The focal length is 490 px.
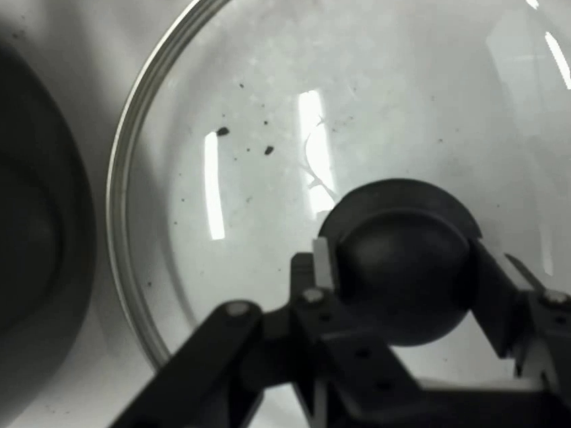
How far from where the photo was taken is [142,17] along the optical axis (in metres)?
0.240

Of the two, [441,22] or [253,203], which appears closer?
[441,22]

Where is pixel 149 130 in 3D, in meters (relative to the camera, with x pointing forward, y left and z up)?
(0.249, 0.068, 0.041)

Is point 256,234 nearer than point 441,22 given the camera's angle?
No

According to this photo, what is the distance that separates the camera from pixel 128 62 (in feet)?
0.807

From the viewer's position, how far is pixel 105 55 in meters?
0.247

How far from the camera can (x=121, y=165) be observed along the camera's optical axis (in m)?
0.223

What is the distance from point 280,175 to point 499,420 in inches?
6.64

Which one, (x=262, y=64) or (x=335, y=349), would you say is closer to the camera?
(x=335, y=349)

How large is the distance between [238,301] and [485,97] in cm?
15.9

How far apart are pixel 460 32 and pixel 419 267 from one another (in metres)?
0.119

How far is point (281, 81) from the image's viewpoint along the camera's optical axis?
232 millimetres

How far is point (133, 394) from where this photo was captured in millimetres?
284

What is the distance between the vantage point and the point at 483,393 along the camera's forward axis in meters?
0.094

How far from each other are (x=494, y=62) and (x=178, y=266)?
0.182m

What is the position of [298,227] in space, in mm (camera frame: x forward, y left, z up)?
(244, -7, -7)

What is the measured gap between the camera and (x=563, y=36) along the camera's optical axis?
20.8 centimetres

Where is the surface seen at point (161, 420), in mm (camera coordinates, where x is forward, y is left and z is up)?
(86, 21, -36)

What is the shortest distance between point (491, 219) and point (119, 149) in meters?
0.172

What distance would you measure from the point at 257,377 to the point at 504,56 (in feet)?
0.583

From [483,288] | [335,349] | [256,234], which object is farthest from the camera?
[256,234]

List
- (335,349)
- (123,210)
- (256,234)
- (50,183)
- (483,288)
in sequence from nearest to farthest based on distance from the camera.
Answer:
(335,349)
(483,288)
(50,183)
(123,210)
(256,234)

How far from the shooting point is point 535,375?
0.109 meters
